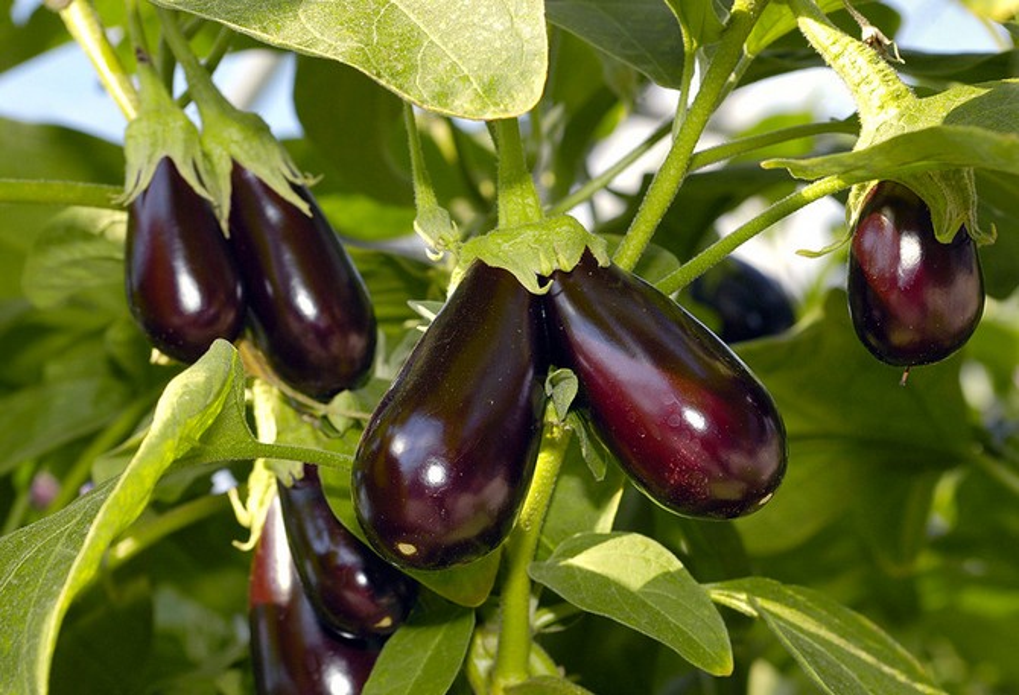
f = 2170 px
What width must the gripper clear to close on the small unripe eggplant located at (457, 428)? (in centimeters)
About 6.4 centimeters

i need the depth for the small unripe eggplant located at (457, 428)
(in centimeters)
About 84.2 centimeters

